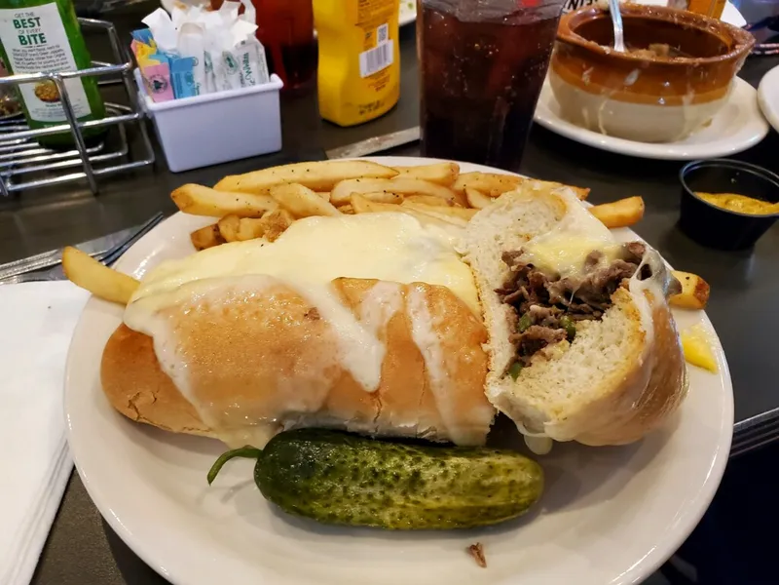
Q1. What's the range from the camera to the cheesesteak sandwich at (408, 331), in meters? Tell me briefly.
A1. The depth of the cheesesteak sandwich at (408, 331) is 0.373 meters.

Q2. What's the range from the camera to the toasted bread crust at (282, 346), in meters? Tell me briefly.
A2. The depth of the toasted bread crust at (282, 346) is 0.367 meters.

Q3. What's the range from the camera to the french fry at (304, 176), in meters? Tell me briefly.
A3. The depth of the french fry at (304, 176) is 0.459 meters.

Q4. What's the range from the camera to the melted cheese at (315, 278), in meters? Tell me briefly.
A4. The depth of the melted cheese at (315, 278) is 0.385 meters.

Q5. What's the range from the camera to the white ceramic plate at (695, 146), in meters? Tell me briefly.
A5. The depth of the white ceramic plate at (695, 146) is 0.543 meters.

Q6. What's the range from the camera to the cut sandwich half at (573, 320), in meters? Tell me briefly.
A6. The depth of the cut sandwich half at (573, 320) is 0.374 meters.

